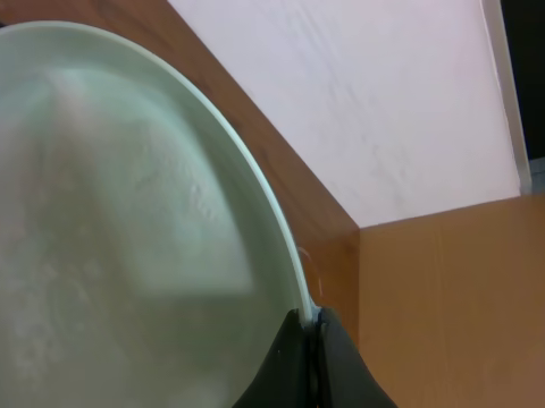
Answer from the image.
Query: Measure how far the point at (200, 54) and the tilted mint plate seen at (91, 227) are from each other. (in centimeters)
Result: 47 centimeters
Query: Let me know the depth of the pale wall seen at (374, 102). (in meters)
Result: 0.59 meters
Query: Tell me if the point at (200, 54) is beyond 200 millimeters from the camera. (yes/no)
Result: Yes
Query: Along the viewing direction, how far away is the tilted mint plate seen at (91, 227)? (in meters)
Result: 0.12 meters
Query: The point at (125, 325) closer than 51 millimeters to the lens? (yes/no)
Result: No
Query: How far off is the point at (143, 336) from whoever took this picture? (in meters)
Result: 0.12 meters
